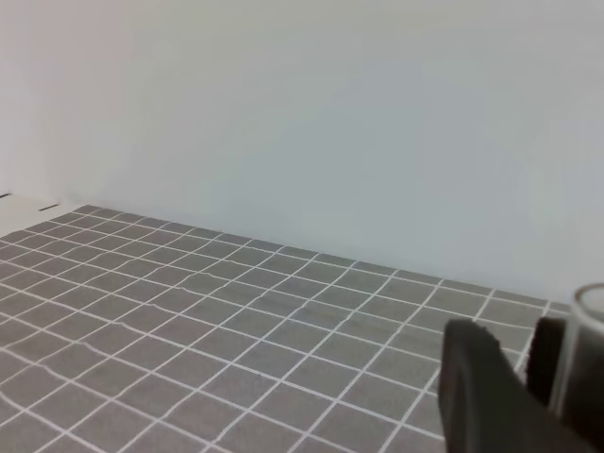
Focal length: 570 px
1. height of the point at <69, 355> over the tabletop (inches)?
It's 0.0 in up.
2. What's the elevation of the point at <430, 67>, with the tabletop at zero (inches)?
Its height is 7.8 in.
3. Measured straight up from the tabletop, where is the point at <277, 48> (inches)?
Its height is 8.6 in.
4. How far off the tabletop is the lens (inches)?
It's 9.8 in up.
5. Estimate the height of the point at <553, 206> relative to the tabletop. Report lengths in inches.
It's 3.4 in up.
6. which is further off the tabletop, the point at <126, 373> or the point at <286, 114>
It's the point at <286, 114>.
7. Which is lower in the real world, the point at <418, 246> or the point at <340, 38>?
The point at <418, 246> is lower.
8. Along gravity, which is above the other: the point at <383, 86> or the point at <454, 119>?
It's the point at <383, 86>.
